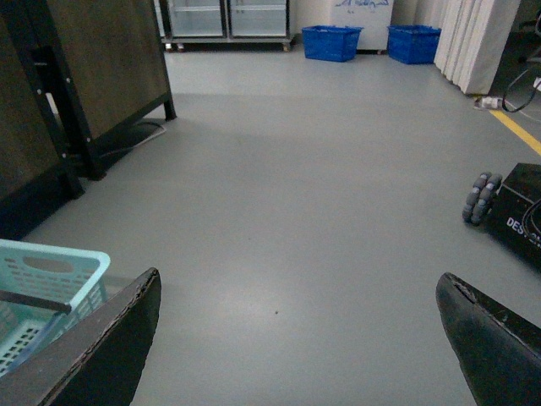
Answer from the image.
distance from the surface at (133, 323) to the surface at (150, 286): 12 mm.
the surface at (262, 312)/the surface at (133, 323) closer to camera: The surface at (133, 323).
the surface at (525, 342) depth estimate: 70 mm.
deeper of the surface at (136, 306) and the surface at (32, 94): The surface at (32, 94).
